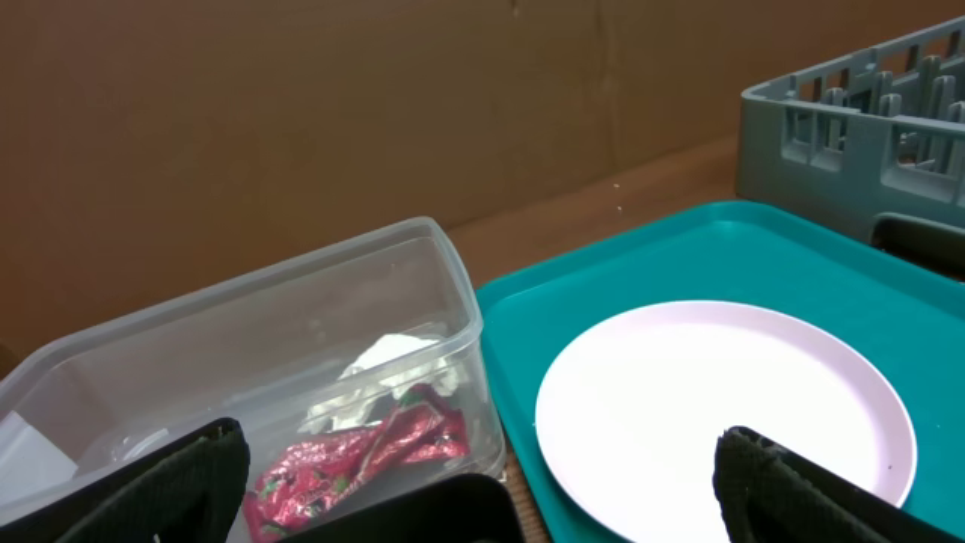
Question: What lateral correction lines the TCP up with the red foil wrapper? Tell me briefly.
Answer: My estimate is 92mm left.

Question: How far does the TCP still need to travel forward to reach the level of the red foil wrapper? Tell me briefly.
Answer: 141mm along the approach axis.

